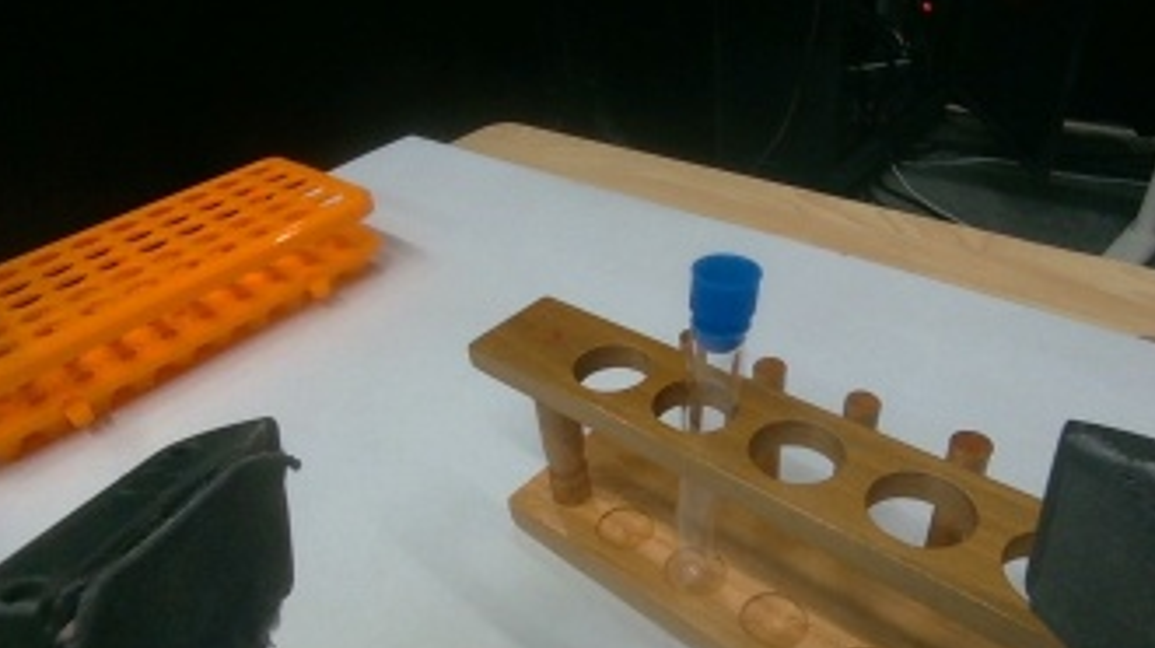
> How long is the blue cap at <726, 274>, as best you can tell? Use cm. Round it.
2 centimeters.
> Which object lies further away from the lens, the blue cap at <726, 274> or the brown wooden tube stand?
The brown wooden tube stand.
